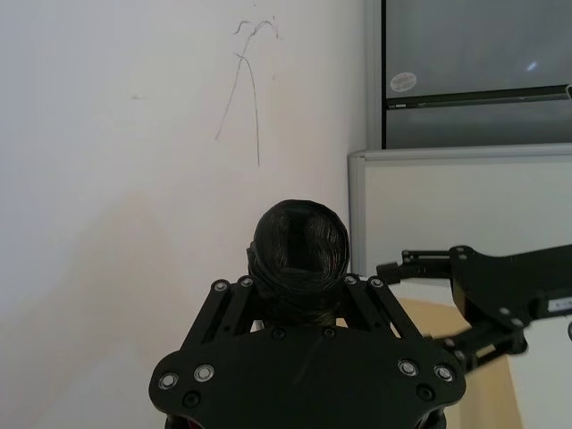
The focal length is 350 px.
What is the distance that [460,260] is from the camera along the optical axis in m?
0.258

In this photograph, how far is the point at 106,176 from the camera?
186 mm

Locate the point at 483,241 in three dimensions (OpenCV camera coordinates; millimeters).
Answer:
(463, 60, 813)

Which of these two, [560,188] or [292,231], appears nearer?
[292,231]

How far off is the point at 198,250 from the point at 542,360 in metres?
0.797

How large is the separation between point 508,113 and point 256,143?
990mm

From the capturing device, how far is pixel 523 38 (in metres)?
0.967

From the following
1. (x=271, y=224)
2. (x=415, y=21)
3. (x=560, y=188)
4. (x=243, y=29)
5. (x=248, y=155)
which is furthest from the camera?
(x=415, y=21)

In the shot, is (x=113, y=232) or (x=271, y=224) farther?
(x=113, y=232)

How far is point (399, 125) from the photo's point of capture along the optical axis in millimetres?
1127

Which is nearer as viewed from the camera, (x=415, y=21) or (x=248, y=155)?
(x=248, y=155)

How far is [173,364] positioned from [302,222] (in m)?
0.074

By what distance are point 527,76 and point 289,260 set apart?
1162mm

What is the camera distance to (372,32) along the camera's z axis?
982 millimetres

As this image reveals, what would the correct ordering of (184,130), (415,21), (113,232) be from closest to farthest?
(113,232)
(184,130)
(415,21)

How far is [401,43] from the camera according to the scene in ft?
3.452

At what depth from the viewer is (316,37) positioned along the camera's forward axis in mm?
516

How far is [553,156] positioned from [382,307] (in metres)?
0.807

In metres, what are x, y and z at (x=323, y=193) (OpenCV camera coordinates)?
(0.069, -0.041, 0.644)

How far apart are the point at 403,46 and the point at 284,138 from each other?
830 mm

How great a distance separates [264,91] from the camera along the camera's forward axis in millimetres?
360

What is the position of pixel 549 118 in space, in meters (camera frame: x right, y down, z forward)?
(0.763, -0.282, 1.006)

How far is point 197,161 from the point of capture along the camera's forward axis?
262 millimetres
